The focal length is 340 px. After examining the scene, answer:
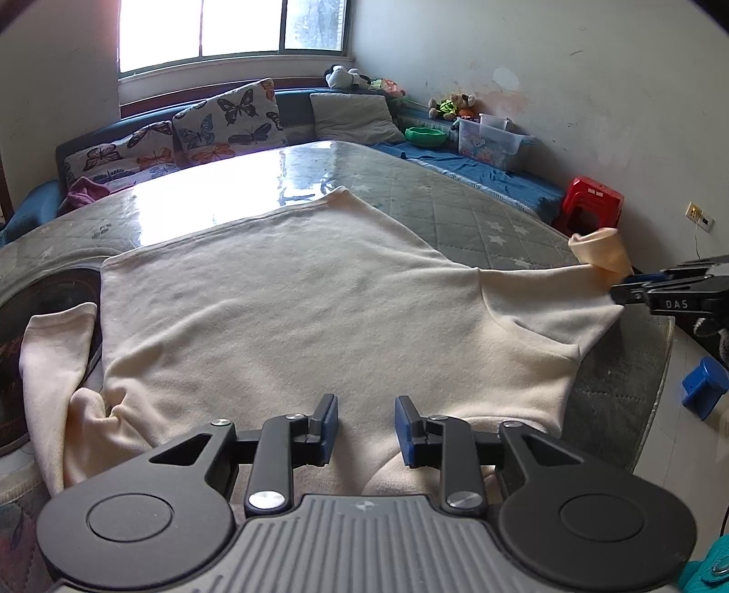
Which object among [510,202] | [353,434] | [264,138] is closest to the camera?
[353,434]

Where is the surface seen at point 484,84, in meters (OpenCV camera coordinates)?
(0.793, -1.595, 1.773)

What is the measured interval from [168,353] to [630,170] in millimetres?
2137

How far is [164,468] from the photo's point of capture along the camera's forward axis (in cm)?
6.3

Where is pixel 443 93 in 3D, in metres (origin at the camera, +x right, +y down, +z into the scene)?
(0.566, -1.681, 2.047)

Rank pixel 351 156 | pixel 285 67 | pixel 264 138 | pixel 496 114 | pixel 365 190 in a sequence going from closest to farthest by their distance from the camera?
pixel 365 190 < pixel 351 156 < pixel 264 138 < pixel 496 114 < pixel 285 67

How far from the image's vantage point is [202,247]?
284 millimetres

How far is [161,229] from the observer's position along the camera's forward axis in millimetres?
326

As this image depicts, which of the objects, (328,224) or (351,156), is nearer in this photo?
(328,224)

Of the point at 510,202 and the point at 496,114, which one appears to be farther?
the point at 496,114

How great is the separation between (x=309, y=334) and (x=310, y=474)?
3.71 inches

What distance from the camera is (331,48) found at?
2.397 m

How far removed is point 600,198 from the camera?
131.0 centimetres

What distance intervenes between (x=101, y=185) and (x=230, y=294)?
1.456 m

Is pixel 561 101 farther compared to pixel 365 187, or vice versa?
pixel 561 101

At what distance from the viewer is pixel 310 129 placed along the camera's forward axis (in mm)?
1904

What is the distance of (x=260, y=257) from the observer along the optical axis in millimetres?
276

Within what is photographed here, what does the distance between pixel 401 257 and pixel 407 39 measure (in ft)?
9.127

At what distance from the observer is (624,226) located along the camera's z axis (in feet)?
4.885

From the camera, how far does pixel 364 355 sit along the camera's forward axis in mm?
202

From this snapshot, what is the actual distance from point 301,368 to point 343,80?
8.065 ft

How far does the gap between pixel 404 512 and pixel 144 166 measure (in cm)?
183.7

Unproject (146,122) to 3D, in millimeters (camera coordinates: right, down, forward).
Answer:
(-1165, -1048, 1269)
